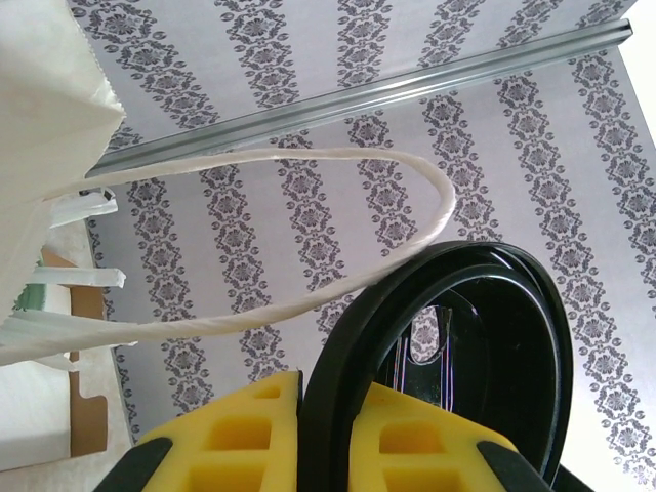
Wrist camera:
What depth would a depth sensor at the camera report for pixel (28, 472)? 0.40 metres
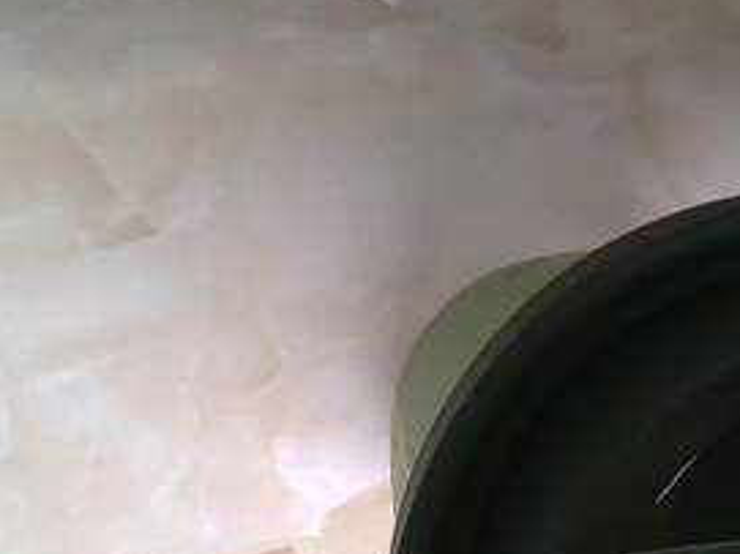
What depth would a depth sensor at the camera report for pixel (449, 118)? 0.21 metres
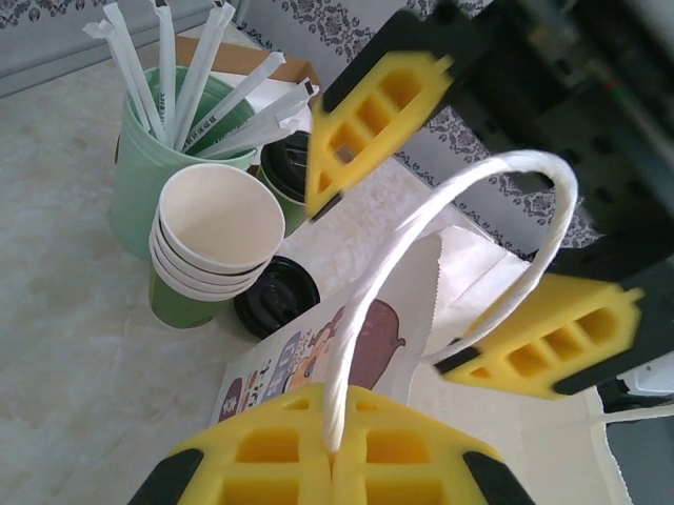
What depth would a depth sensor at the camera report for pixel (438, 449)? 0.06 metres
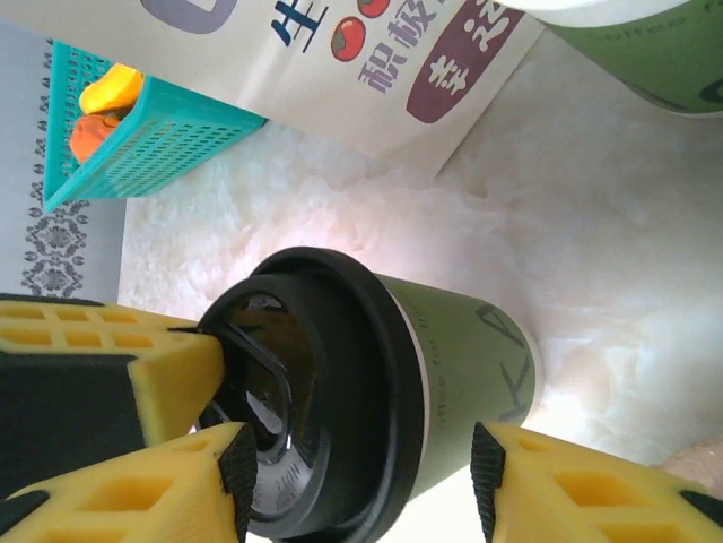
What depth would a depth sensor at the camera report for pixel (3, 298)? 0.13 metres
